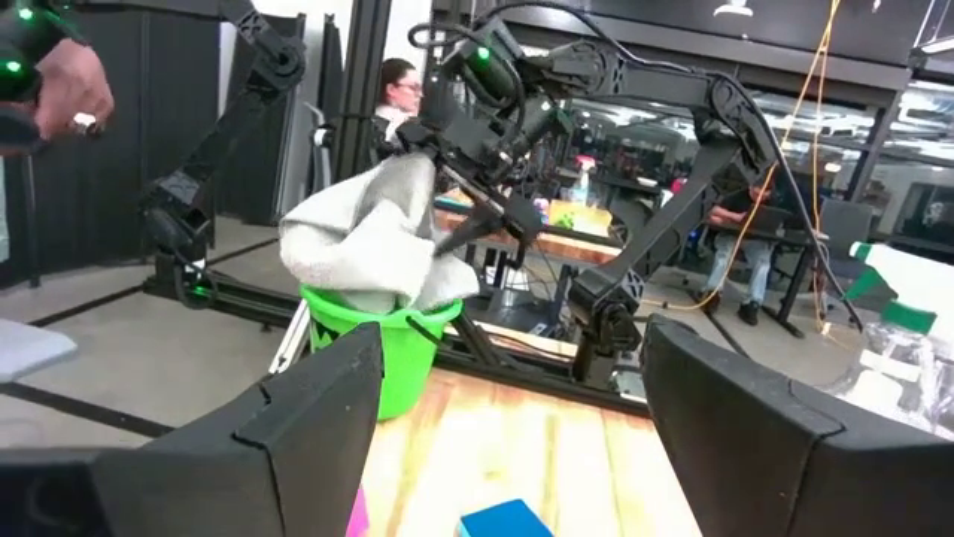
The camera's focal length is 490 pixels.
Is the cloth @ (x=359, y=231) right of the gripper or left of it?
Left

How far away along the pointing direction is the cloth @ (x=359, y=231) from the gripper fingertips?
316 millimetres

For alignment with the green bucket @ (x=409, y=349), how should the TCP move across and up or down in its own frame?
74 millimetres to the left; 184 millimetres down

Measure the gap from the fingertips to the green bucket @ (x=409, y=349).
368 millimetres

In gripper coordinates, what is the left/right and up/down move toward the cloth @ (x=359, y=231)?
113 millimetres to the left; 68 millimetres down

